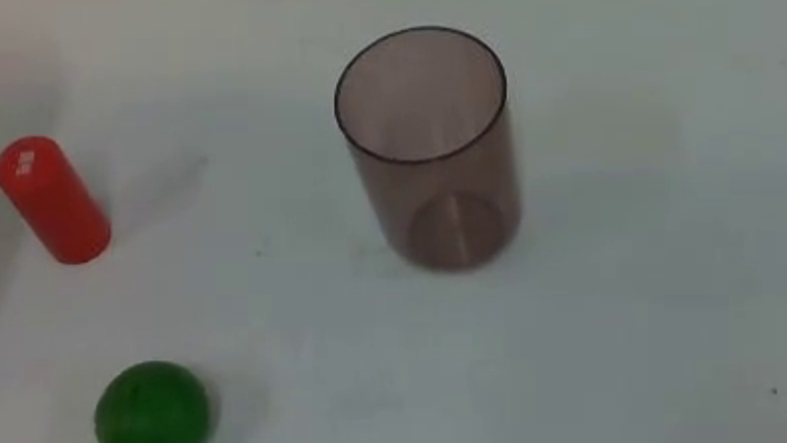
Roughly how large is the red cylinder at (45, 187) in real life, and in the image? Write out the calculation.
Actual size ≈ 6.7 cm
Endpoints: (12, 143), (96, 255)
Size in the image = √((96 − 12)² + (255 − 143)²) = 140 px
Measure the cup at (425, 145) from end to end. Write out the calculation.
Actual size ≈ 10.8 cm
Endpoints: (413, 29), (439, 268)
Size in the image = √((439 − 413)² + (268 − 29)²) = 240 px
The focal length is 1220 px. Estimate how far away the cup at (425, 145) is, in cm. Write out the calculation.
Depth = focal length × actual size ÷ size in the image = 1220 × 10.8 ÷ 240 = 54.9 cm
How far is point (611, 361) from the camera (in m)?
0.522
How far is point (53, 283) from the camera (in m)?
0.572
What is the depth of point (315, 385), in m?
0.528
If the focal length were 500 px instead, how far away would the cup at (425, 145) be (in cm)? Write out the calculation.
Depth = focal length × actual size ÷ size in the image = 500 × 10.8 ÷ 240 = 22.5 cm
